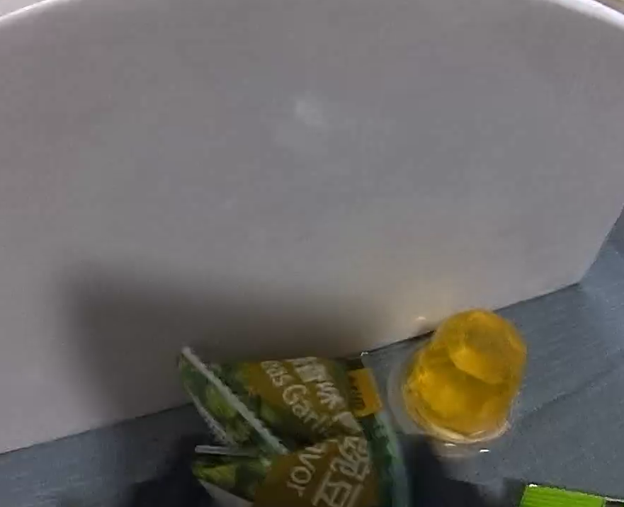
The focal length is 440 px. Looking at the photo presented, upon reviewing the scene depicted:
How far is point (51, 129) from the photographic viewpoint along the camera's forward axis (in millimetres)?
59

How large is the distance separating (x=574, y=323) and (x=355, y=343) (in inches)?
3.93

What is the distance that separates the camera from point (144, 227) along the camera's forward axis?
3.12 inches

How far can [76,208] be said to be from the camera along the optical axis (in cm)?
7.0

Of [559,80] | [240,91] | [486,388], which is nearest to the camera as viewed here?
[240,91]

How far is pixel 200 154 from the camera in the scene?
0.243 ft

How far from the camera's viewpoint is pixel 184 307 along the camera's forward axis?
0.323ft

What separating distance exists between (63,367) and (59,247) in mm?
39

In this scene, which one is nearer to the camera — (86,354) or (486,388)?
(86,354)

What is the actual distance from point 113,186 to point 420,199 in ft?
0.223

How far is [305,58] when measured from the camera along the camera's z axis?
69 mm

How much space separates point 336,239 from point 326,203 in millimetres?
12

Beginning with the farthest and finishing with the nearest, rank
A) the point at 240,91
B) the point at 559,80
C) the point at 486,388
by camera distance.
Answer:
the point at 486,388 > the point at 559,80 > the point at 240,91

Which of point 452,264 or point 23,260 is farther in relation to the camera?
point 452,264

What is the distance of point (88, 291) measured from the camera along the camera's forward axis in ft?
0.274

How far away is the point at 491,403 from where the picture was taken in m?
0.121

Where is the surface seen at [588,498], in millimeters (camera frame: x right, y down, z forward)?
(85, 69, 96)

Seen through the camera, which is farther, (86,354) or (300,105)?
(86,354)

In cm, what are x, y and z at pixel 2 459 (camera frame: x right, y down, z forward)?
(-10.6, 6.4, 10.7)

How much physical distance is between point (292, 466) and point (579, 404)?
114 mm

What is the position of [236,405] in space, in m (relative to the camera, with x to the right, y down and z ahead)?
(-0.019, 0.037, 0.102)

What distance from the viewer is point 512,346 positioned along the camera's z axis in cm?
11.8

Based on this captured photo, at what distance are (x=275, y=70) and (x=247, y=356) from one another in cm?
8.1
